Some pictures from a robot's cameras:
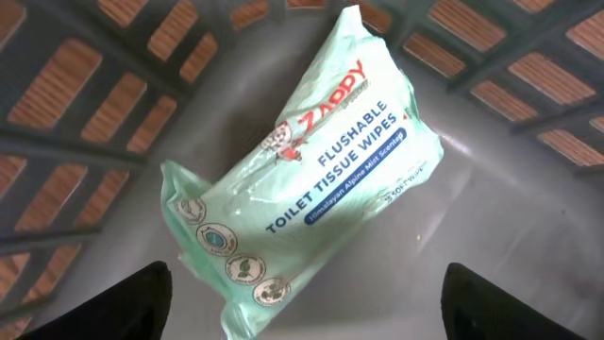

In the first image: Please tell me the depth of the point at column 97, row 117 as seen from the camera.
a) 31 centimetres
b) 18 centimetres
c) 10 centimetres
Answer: c
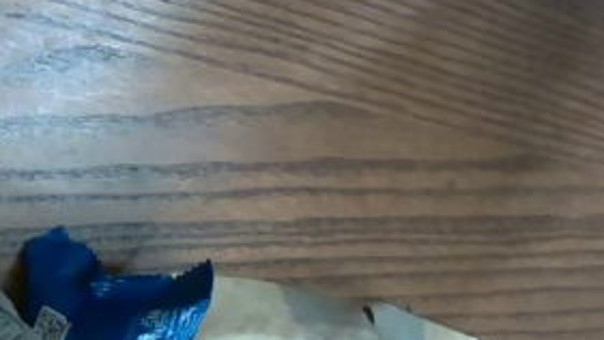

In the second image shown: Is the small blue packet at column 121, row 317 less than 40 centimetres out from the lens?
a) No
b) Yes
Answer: b
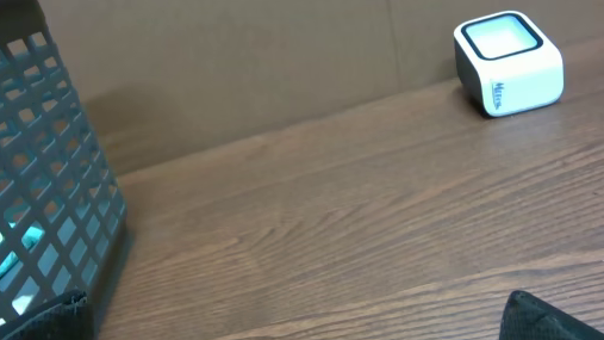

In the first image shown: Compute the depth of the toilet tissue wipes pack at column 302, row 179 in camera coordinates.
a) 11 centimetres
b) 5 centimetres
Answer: a
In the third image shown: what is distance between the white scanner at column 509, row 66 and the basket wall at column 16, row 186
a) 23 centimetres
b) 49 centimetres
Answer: b
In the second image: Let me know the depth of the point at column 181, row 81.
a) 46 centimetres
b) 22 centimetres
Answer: b
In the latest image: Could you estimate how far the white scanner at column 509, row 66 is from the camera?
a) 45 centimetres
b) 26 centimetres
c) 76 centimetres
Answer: a
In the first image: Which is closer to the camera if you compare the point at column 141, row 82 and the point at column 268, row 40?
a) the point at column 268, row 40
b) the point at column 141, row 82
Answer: b
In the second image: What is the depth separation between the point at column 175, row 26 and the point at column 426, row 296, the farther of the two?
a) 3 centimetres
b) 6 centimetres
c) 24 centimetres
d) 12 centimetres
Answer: b
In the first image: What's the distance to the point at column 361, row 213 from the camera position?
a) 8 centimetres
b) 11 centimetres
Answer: b
